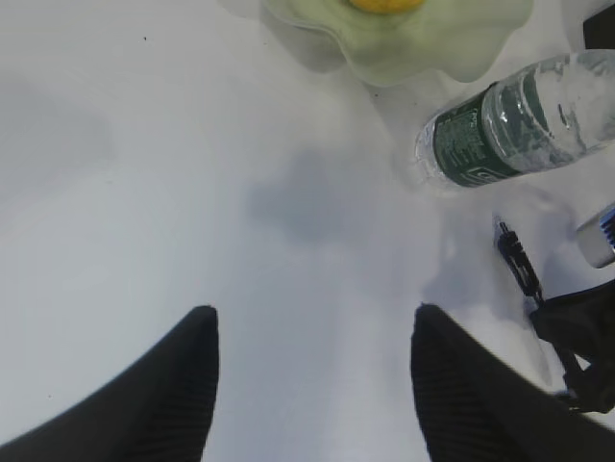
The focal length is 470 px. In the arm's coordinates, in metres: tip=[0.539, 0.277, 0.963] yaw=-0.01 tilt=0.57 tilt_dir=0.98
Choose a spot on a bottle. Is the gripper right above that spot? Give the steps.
Bottle: pixel (545, 117)
Spot straight below the gripper: (213, 294)
Error right in the image ≈ 0.155 m
Error up in the image ≈ 0.097 m
Image right, in the arm's axes = (cos(yaw), sin(yaw)) = (cos(-0.01), sin(-0.01)) = (1.000, -0.010)
Image up, in the arm's axes = (-sin(yaw), cos(yaw)) = (0.010, 1.000)
Move = error right × image right + error up × image up = 0.155 × (1.000, -0.010) + 0.097 × (0.010, 1.000) = (0.156, 0.095) m
Goal = tip + move = (0.539, 0.277) + (0.156, 0.095) = (0.695, 0.372) m
Length of the move = √(0.156² + 0.095²) = 0.183 m
Lined up (within 0.02 m)? 0.183 ≥ 0.02, so no
